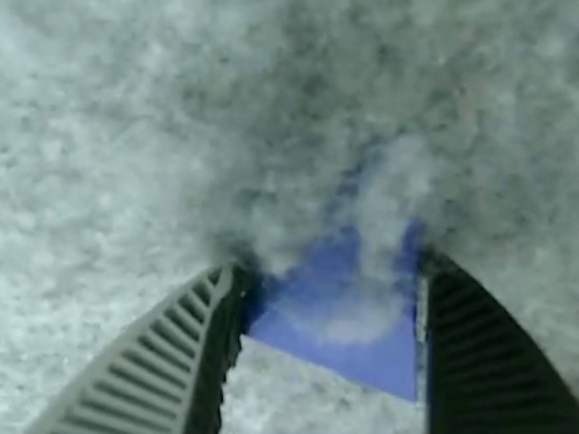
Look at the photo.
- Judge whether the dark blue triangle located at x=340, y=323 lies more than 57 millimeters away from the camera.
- Yep
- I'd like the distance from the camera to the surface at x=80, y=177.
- 101 millimeters
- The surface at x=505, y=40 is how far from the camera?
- 78 millimeters
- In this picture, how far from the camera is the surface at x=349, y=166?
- 97 millimeters
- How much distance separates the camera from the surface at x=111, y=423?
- 88 millimeters
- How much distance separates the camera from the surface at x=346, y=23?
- 80 millimeters
